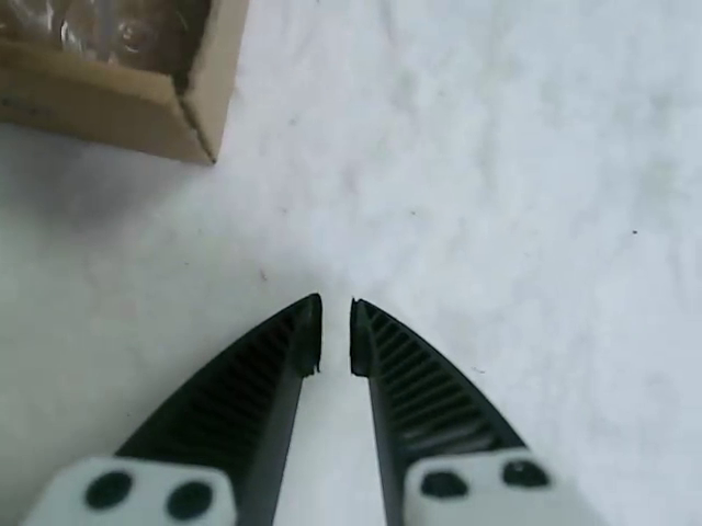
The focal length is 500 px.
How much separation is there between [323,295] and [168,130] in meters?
0.06

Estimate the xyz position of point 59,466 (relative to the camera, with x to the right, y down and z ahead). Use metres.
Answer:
(-0.077, 0.056, 0.134)

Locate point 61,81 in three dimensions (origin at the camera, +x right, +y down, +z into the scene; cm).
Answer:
(-5.0, -3.1, 8.9)

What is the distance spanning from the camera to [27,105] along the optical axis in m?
0.11

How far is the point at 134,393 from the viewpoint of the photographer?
13.7 centimetres

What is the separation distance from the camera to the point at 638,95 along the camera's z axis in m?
0.16

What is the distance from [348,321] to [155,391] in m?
0.06

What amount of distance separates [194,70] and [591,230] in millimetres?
127

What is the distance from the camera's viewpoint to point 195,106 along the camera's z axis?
9.6cm

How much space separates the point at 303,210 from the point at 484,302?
0.06 meters

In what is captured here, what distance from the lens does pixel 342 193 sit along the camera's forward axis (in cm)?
14.8

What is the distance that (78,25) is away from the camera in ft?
0.45

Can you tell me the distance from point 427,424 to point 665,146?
0.436ft

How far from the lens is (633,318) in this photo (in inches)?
6.23

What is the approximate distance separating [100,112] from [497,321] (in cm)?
12.0

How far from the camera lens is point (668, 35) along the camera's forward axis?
6.51 inches

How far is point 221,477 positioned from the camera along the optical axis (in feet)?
0.25

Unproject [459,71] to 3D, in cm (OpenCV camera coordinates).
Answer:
(3.5, -5.8, 15.5)
